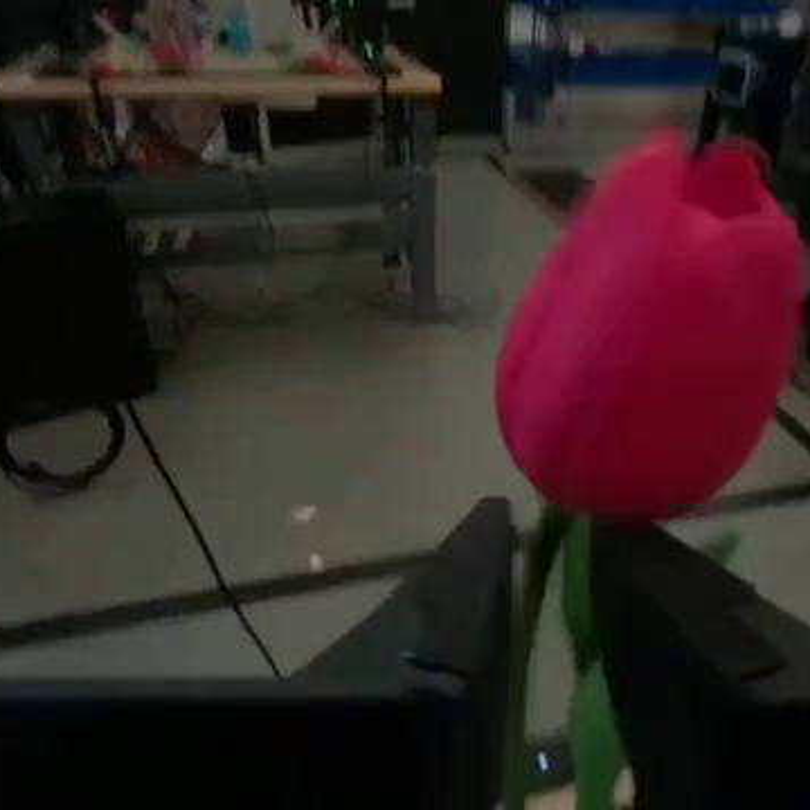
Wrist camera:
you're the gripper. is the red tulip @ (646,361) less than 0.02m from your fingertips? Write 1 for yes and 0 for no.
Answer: 0
